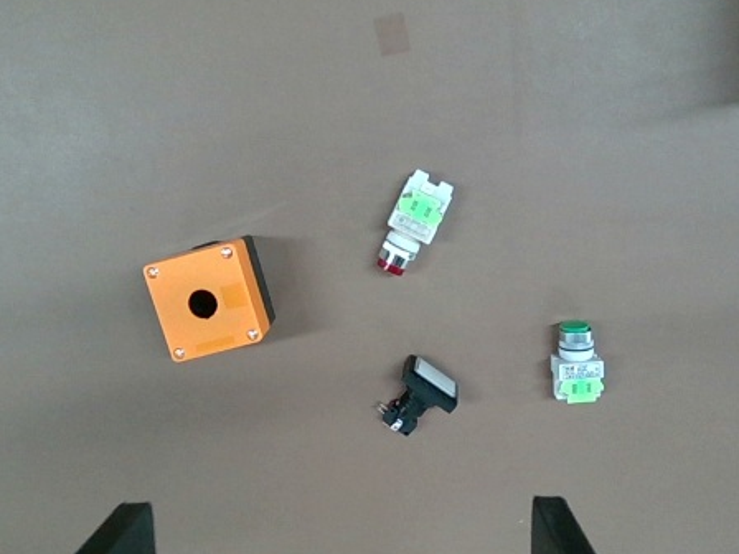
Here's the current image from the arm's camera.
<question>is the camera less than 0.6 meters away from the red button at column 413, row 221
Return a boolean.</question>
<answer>true</answer>
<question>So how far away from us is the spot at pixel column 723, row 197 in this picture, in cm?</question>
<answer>Looks like 51.5 centimeters.</answer>
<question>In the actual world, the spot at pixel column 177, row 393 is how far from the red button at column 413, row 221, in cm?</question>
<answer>Best guess: 25.3 centimeters.</answer>
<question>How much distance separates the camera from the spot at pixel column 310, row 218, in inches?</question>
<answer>About 20.7 inches from the camera.</answer>
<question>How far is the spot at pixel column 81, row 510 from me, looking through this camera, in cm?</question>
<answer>Looks like 57.9 centimeters.</answer>
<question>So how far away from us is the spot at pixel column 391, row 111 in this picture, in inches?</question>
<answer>Depth: 20.0 inches.</answer>
